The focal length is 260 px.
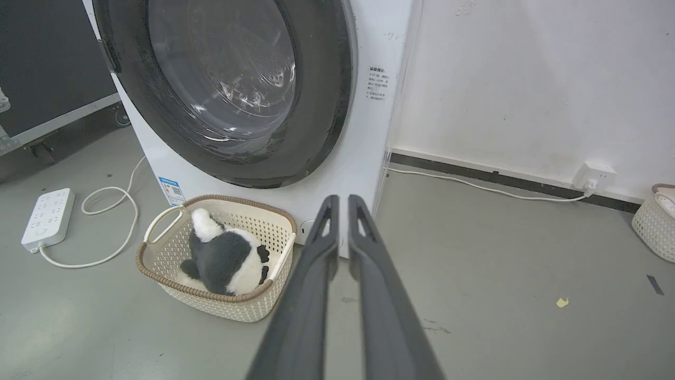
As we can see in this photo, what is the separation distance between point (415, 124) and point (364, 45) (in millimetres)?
641

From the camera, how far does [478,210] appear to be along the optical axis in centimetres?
87.3

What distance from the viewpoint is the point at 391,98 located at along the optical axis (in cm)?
39.0

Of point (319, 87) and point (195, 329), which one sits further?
point (195, 329)

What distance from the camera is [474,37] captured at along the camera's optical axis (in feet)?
2.43

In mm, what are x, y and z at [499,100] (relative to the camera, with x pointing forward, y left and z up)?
(815, -525, 280)

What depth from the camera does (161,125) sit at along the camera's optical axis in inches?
21.13

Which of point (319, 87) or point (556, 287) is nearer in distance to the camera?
point (319, 87)

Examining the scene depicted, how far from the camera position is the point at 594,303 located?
616 mm

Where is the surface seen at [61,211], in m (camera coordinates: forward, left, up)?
(0.752, 0.835, -0.075)

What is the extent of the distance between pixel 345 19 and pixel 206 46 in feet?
1.04

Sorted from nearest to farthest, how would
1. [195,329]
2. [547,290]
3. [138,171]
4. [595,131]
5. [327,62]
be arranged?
1. [327,62]
2. [195,329]
3. [547,290]
4. [595,131]
5. [138,171]

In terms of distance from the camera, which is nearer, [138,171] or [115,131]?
[138,171]

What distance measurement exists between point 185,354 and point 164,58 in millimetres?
589

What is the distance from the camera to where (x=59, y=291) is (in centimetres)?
58.9

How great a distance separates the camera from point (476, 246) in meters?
0.75

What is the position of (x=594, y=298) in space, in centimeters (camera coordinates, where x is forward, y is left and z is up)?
(62.9, -66.7, -28.6)

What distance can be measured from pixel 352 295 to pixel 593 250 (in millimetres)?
752

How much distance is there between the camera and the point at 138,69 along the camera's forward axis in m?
0.49

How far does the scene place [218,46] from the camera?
478 millimetres

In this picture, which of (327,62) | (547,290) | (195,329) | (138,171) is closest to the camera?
(327,62)

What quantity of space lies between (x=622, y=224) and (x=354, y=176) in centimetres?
101.2

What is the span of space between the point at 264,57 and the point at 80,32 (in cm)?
103.5
